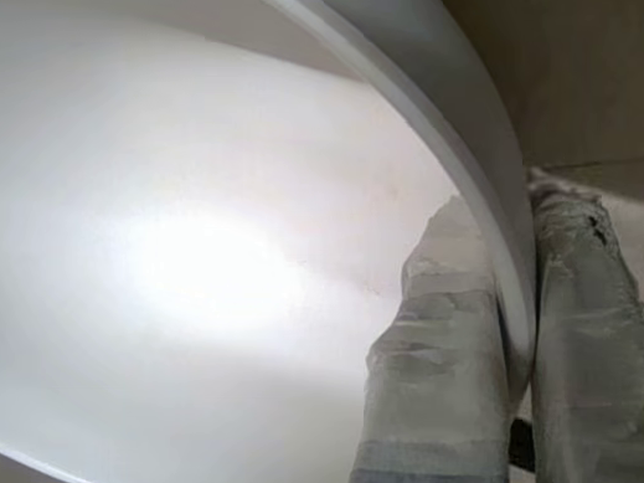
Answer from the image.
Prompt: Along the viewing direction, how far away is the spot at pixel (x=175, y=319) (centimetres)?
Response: approx. 19.9 centimetres

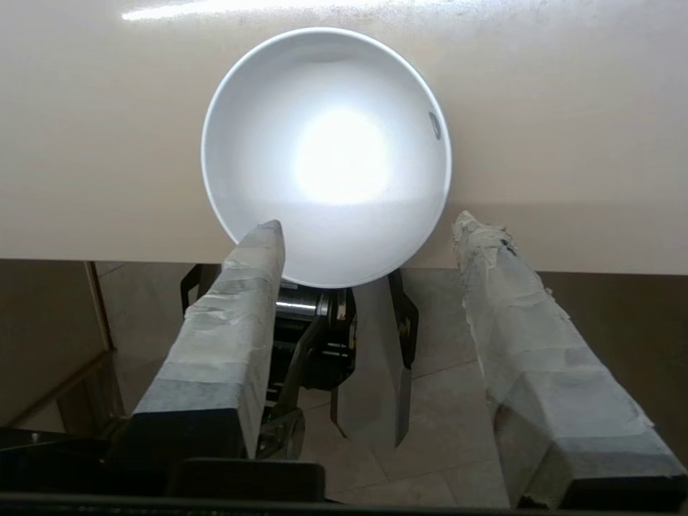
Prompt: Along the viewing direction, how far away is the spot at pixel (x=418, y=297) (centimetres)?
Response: approx. 121.1 centimetres

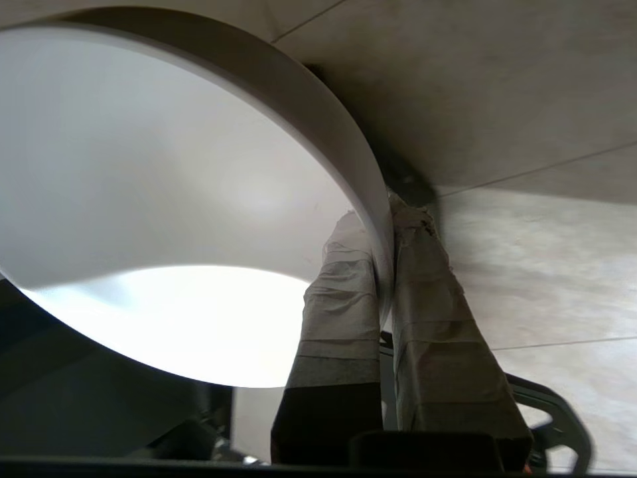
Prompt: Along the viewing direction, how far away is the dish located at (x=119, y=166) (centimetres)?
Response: approx. 16.6 centimetres

